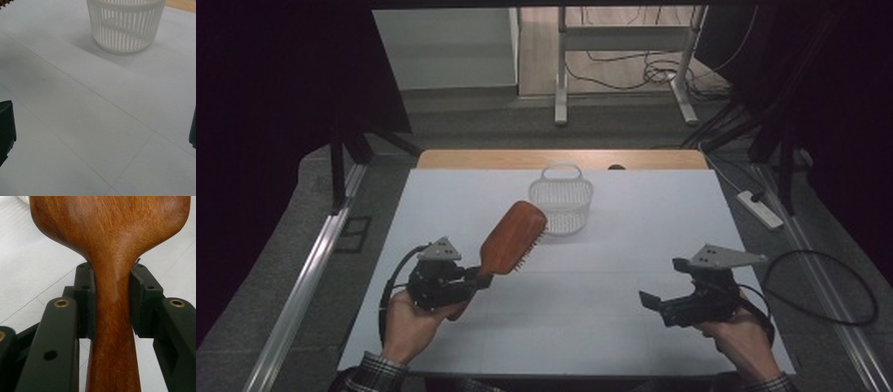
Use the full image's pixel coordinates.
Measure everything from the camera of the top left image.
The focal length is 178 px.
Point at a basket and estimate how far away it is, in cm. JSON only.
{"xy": [125, 24], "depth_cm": 28.5}
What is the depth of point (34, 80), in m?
0.324
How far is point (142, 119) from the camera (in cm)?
25.0
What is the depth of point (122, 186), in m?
0.203
